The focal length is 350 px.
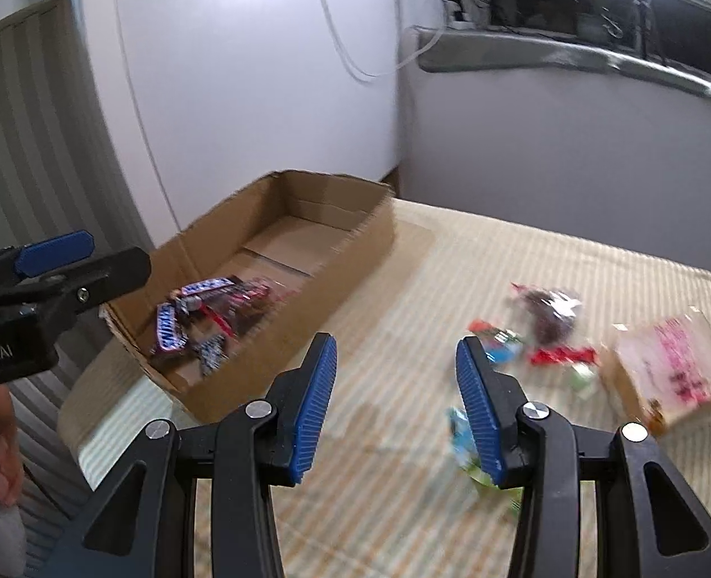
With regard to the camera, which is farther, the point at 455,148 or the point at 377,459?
the point at 455,148

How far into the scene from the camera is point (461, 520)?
0.507ft

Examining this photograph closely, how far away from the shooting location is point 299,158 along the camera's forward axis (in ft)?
1.66

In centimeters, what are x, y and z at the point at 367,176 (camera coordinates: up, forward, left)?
(23.4, 69.8, -2.4)

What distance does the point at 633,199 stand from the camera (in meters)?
0.56

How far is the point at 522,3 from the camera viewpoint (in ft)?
2.88

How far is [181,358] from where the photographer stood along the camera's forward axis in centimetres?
25.8

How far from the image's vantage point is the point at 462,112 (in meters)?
0.66

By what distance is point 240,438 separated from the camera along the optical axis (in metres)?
0.07

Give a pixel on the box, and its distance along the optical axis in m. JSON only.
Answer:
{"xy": [347, 260], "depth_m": 0.263}

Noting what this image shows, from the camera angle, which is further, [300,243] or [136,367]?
[300,243]

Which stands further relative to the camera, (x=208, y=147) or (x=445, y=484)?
(x=208, y=147)

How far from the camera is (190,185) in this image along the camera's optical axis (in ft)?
1.16

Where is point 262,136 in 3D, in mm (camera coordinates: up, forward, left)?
(202, 425, 130)

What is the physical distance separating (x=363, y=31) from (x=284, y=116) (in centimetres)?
26.2

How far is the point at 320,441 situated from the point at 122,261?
0.15m

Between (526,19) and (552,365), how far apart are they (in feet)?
4.58

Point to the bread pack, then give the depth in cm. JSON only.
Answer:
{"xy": [672, 372], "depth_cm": 15.0}

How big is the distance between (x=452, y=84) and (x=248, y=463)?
2.536 ft
